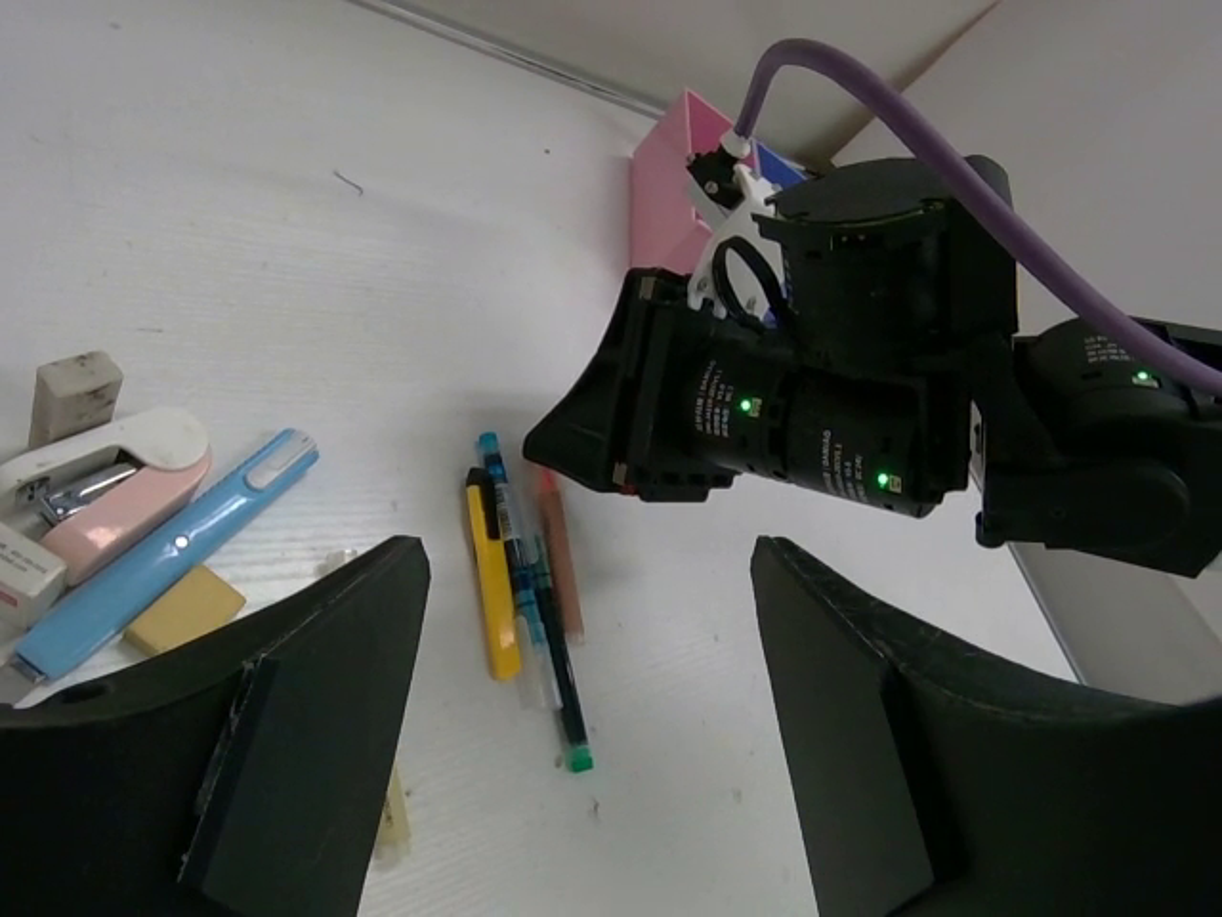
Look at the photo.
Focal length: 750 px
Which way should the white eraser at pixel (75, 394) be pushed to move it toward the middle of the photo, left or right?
right

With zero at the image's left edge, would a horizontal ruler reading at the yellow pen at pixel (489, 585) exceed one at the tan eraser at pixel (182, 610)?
yes

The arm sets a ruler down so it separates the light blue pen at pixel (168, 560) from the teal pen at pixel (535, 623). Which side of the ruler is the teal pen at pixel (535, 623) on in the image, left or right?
right

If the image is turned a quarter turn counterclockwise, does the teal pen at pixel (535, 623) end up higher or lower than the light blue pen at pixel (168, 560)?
higher

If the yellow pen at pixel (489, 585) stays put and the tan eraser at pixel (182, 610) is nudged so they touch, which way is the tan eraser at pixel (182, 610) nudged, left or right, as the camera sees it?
right

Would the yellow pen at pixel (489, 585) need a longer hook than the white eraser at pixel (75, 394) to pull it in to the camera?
yes

